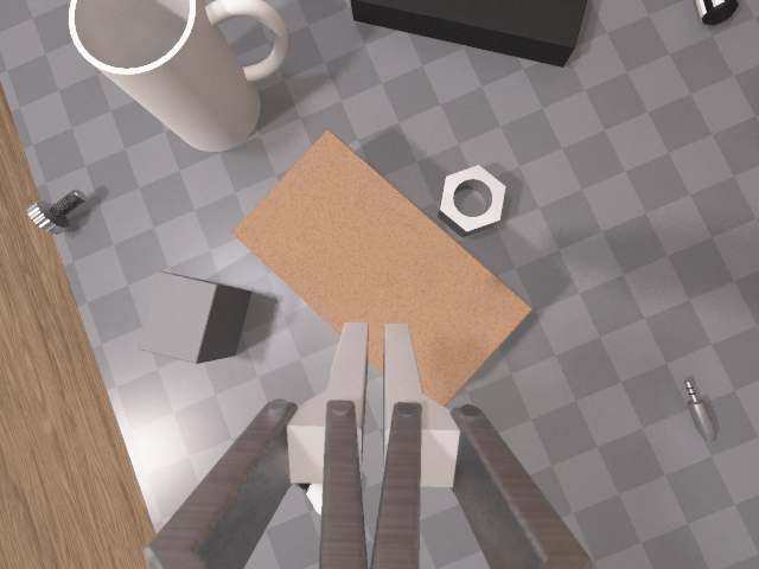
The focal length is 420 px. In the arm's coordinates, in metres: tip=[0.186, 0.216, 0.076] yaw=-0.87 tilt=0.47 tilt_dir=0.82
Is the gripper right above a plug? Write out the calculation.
Plug: pixel (701, 415)
Where the gripper would land: (385, 336)
Gap right in the picture ≈ 0.196 m
Gap up in the picture ≈ -0.044 m
Picture right, in the arm's axes = (cos(yaw), sin(yaw)) = (cos(-0.87), sin(-0.87)) = (0.645, -0.764)
Picture up, in the arm's axes = (-sin(yaw), cos(yaw)) = (0.764, 0.645)
Move = gap right × picture right + gap up × picture up = 0.196 × (0.645, -0.764) + (-0.044) × (0.764, 0.645) = (0.093, -0.178) m
Goal = tip + move = (0.186, 0.216) + (0.093, -0.178) = (0.279, 0.038) m
Length of the move = √(0.093² + (-0.178)²) = 0.201 m
Lined up (within 0.02 m)? 0.201 ≥ 0.02, so no
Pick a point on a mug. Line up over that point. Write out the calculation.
Mug: pixel (191, 72)
Where the gripper would land: (385, 336)
Gap right in the picture ≈ -0.106 m
Gap up in the picture ≈ 0.136 m
Picture right, in the arm's axes = (cos(yaw), sin(yaw)) = (cos(-0.87), sin(-0.87)) = (0.645, -0.764)
Picture up, in the arm's axes = (-sin(yaw), cos(yaw)) = (0.764, 0.645)
Move = gap right × picture right + gap up × picture up = -0.106 × (0.645, -0.764) + 0.136 × (0.764, 0.645) = (0.036, 0.169) m
Goal = tip + move = (0.186, 0.216) + (0.036, 0.169) = (0.222, 0.385) m
Length of the move = √(0.036² + 0.169²) = 0.173 m
Lined up before moving (within 0.02 m)? 0.173 ≥ 0.02, so no
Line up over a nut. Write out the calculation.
Nut: pixel (479, 185)
Where the gripper would land: (385, 336)
Gap right in the picture ≈ 0.058 m
Gap up in the picture ≈ 0.099 m
Picture right, in the arm's axes = (cos(yaw), sin(yaw)) = (cos(-0.87), sin(-0.87)) = (0.645, -0.764)
Picture up, in the arm's axes = (-sin(yaw), cos(yaw)) = (0.764, 0.645)
Move = gap right × picture right + gap up × picture up = 0.058 × (0.645, -0.764) + 0.099 × (0.764, 0.645) = (0.113, 0.020) m
Goal = tip + move = (0.186, 0.216) + (0.113, 0.020) = (0.299, 0.236) m
Length of the move = √(0.113² + 0.020²) = 0.115 m
Lined up before moving (within 0.02 m)? 0.115 ≥ 0.02, so no
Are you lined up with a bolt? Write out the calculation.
Bolt: pixel (56, 212)
Where the gripper would land: (385, 336)
Gap right in the picture ≈ -0.230 m
Gap up in the picture ≈ 0.075 m
Picture right, in the arm's axes = (cos(yaw), sin(yaw)) = (cos(-0.87), sin(-0.87)) = (0.645, -0.764)
Picture up, in the arm's axes = (-sin(yaw), cos(yaw)) = (0.764, 0.645)
Move = gap right × picture right + gap up × picture up = -0.230 × (0.645, -0.764) + 0.075 × (0.764, 0.645) = (-0.091, 0.224) m
Goal = tip + move = (0.186, 0.216) + (-0.091, 0.224) = (0.095, 0.440) m
Length of the move = √((-0.091)² + 0.224²) = 0.242 m
Lined up (within 0.02 m)? 0.242 ≥ 0.02, so no
